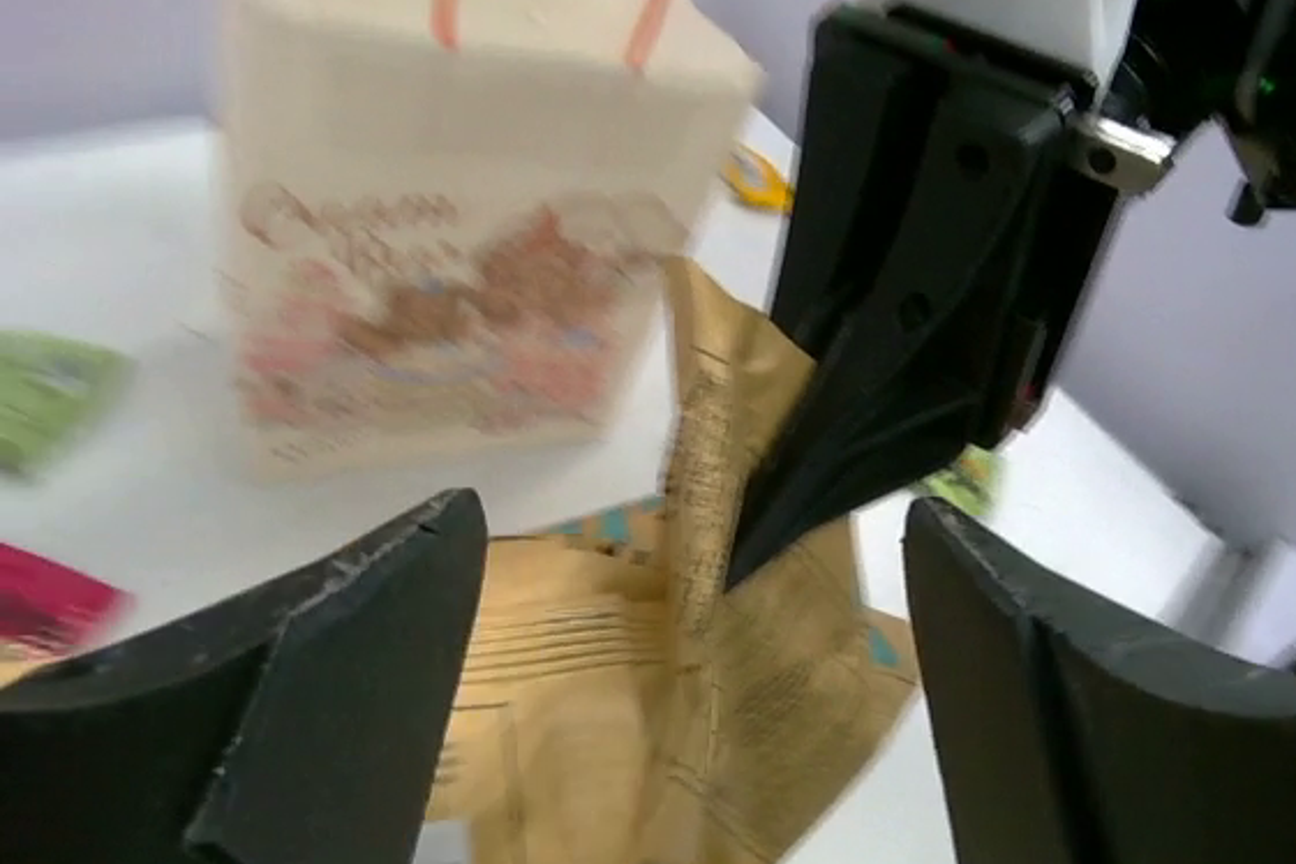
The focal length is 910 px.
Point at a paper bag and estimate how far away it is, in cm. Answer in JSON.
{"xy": [486, 105], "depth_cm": 34.5}
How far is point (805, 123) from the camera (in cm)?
19.8
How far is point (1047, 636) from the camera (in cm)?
8.7
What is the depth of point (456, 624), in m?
0.138
